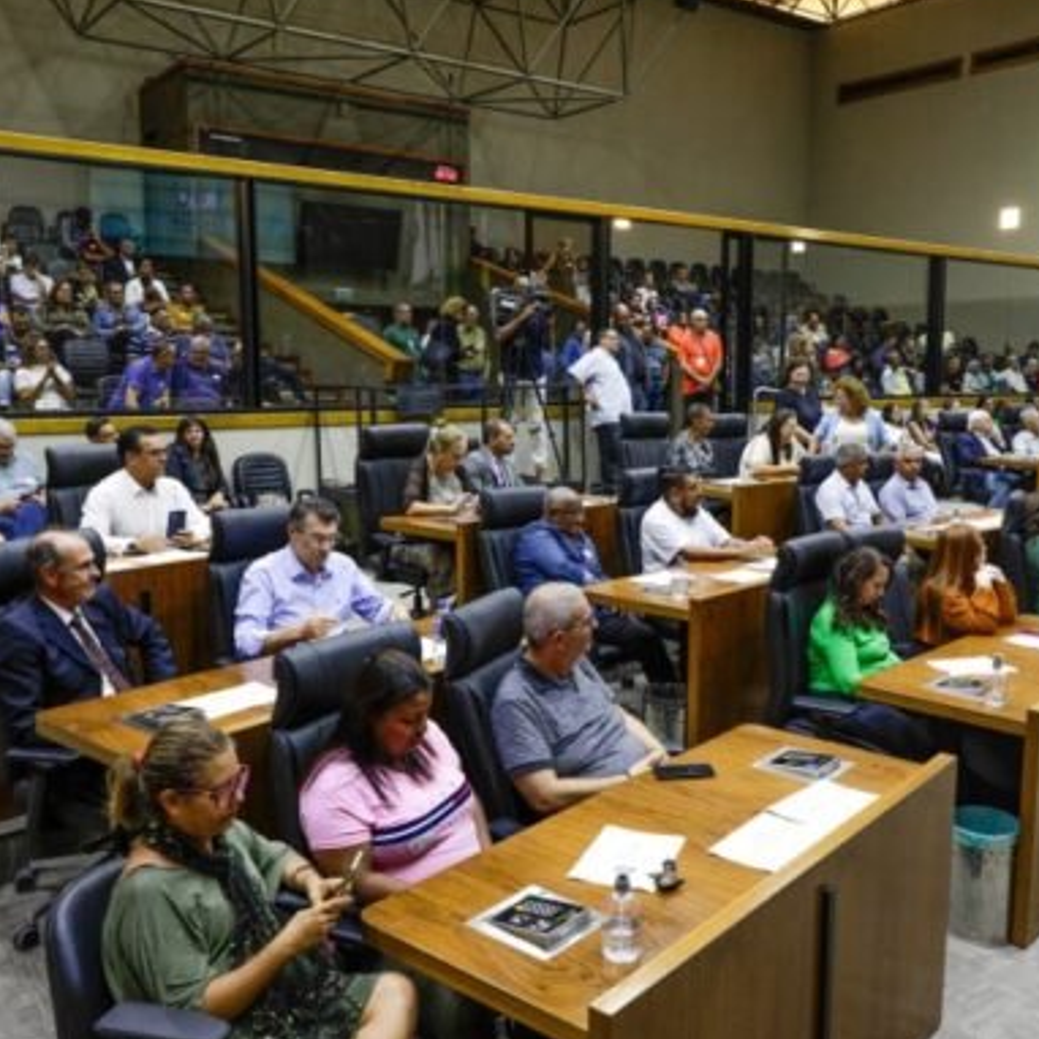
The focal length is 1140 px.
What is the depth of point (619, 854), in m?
2.301
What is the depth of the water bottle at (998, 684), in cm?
337.3
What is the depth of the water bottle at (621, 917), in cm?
193.2
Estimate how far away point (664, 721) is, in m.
4.629
